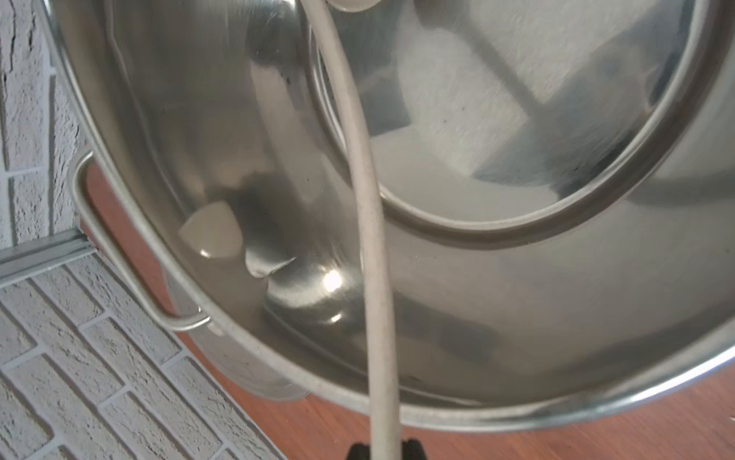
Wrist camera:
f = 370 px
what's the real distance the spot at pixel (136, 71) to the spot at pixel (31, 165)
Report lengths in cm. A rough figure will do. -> 46
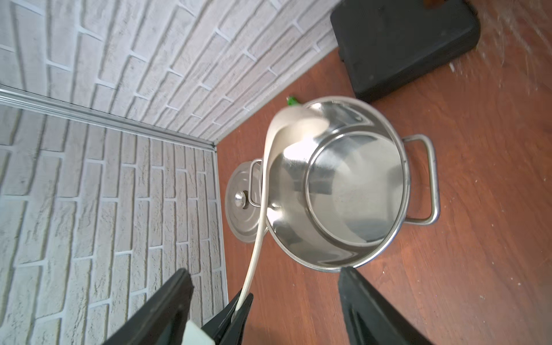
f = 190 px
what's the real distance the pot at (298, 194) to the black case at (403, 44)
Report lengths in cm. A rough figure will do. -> 35
